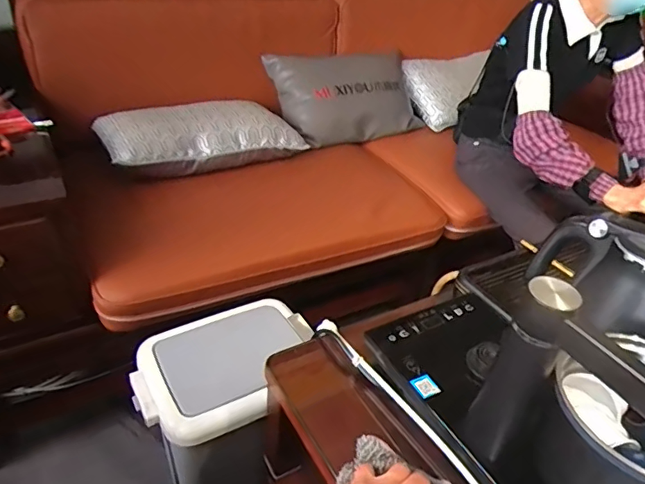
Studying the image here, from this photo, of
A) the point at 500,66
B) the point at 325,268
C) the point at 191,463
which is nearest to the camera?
the point at 191,463

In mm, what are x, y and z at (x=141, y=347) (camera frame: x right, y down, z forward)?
(-303, 177, 837)

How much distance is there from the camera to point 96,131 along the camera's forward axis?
3.895 ft

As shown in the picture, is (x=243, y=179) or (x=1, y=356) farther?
(x=243, y=179)

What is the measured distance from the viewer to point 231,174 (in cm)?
124.5

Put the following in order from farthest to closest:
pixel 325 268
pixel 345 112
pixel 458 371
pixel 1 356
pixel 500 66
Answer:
pixel 345 112
pixel 500 66
pixel 325 268
pixel 1 356
pixel 458 371

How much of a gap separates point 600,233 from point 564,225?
58 millimetres

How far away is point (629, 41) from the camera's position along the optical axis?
122.7cm

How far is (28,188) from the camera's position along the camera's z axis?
118.9 cm

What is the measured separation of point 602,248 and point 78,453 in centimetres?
107.0

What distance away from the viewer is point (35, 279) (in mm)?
842

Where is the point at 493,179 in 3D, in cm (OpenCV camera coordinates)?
(45.2, -16.4, 132.7)

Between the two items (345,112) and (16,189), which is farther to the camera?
(345,112)

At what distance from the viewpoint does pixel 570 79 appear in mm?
1255

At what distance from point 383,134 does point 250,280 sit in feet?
2.434

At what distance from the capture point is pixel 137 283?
964 mm

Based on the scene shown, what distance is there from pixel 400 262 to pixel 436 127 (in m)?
0.520

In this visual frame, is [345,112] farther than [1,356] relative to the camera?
Yes

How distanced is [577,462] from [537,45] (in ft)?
3.100

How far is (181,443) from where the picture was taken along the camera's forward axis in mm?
730

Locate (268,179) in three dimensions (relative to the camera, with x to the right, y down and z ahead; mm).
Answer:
(-135, -158, 1263)

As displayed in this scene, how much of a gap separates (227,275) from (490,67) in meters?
0.878

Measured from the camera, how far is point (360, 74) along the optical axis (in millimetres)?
1526
